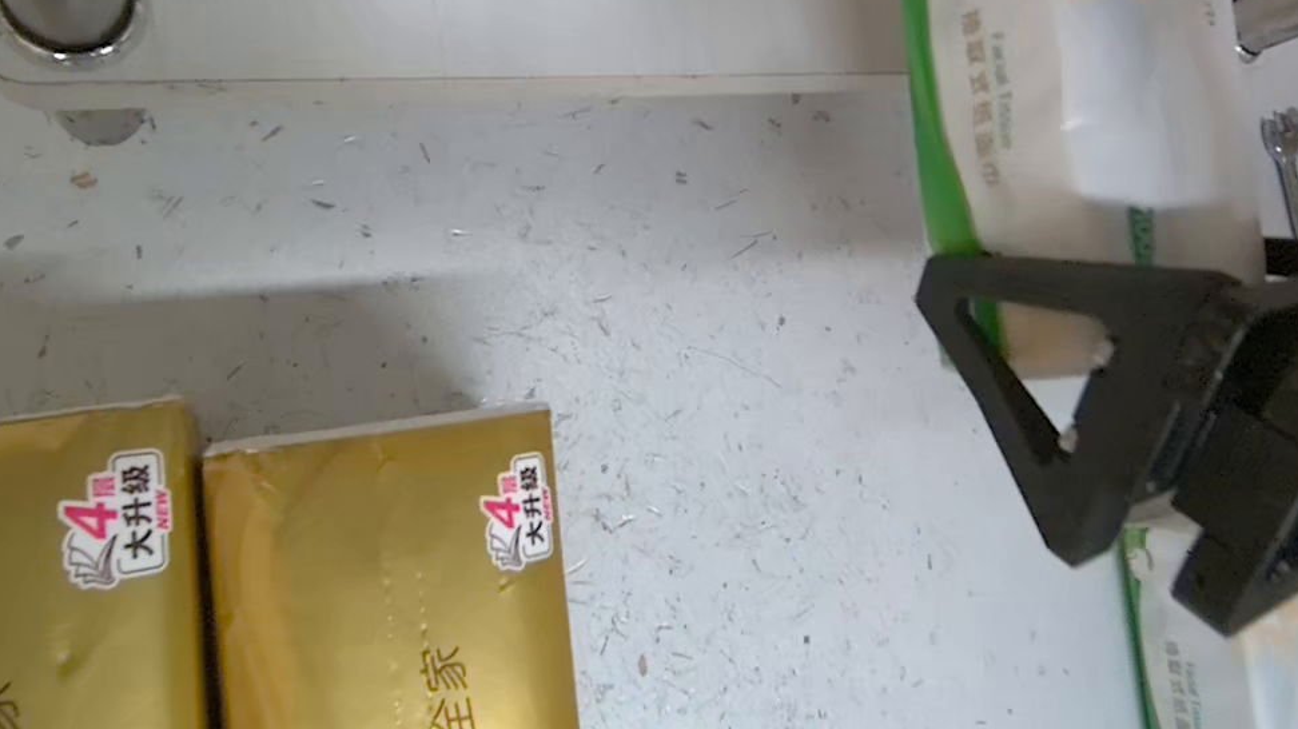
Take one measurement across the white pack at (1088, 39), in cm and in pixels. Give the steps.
Real size ≈ 8.4 cm
Opposite edges: (909, 57), (1232, 26)
Size in pixels = sqrt((1232 - 909)^2 + (57 - 26)^2) = 324 px
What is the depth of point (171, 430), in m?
0.196
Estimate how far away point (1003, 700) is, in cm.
36.8
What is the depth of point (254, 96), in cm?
22.6
